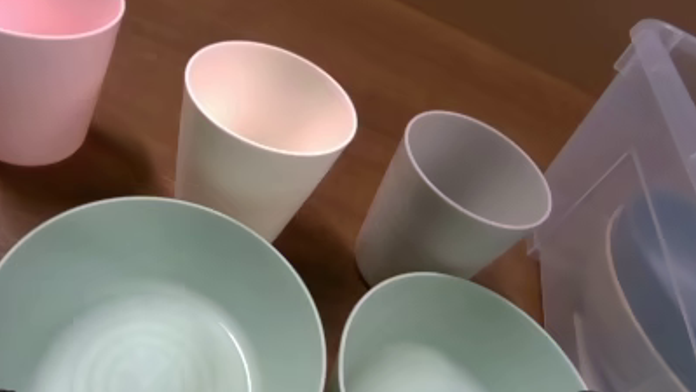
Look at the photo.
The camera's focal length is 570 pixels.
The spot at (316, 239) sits 31.3 cm from the camera.
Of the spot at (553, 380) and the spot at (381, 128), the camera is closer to the spot at (553, 380).
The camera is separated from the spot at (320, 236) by 31.6 cm.
